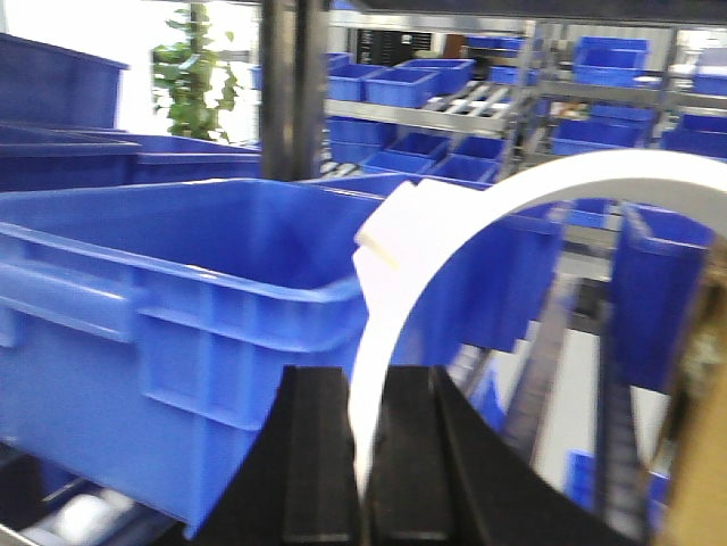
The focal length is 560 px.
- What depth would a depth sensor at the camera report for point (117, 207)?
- 535mm.
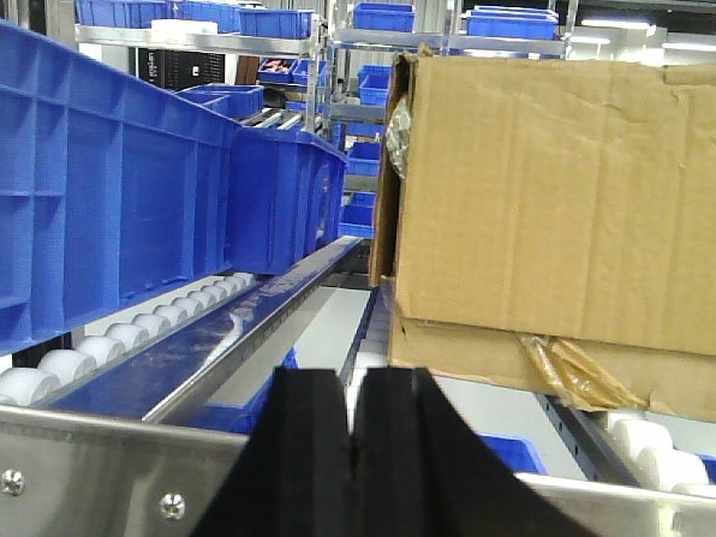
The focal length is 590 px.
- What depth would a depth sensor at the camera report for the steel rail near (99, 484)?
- 207mm.
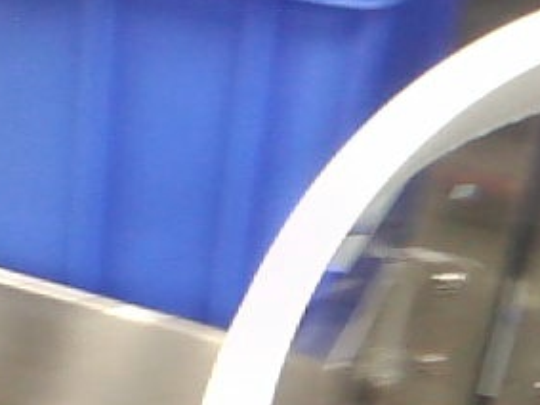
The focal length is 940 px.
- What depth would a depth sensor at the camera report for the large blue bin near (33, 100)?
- 390mm.
